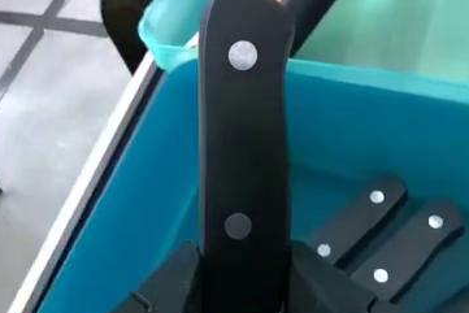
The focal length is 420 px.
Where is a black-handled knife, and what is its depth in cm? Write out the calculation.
Position in the image: (247, 30)
Opposite edges: (200, 204), (289, 204)
Span in pixels = 289 - 200 = 89 px
Physical span ≈ 1.9 cm
Distance = focal length × physical span / span in pixels = 420 × 1.9 / 89 = 9.0 cm
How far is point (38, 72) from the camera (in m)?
1.70
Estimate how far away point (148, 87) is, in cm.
25.8
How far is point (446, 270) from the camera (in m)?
0.19
